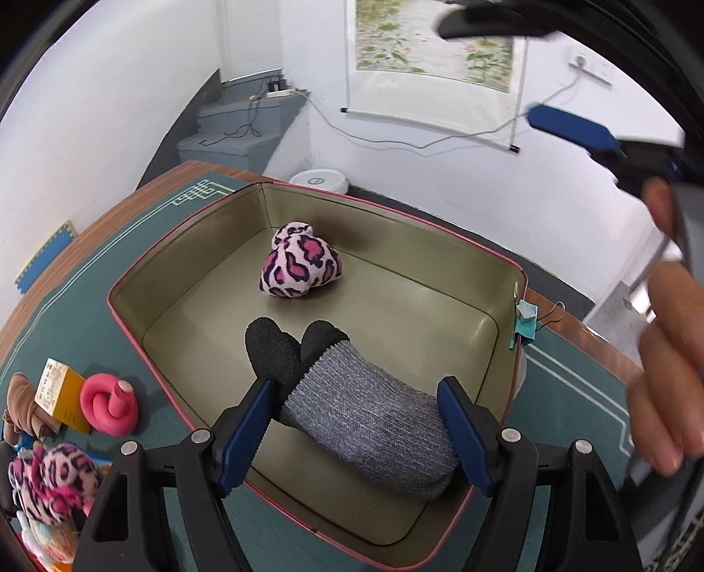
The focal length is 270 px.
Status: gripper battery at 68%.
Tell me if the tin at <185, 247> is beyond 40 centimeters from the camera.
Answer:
No.
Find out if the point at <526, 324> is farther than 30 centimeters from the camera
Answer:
No.
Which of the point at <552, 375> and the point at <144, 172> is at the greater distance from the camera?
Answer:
point at <144, 172>
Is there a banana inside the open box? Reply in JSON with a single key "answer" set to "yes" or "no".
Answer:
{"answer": "no"}
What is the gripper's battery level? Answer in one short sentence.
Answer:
The gripper's battery is at 68%.
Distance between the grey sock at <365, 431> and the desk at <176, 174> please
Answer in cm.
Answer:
61.8
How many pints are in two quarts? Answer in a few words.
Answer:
Four pints
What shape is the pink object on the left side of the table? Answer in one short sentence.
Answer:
It is a rounded, coiled ring shape.
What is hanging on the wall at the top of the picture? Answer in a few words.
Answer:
A scroll painting
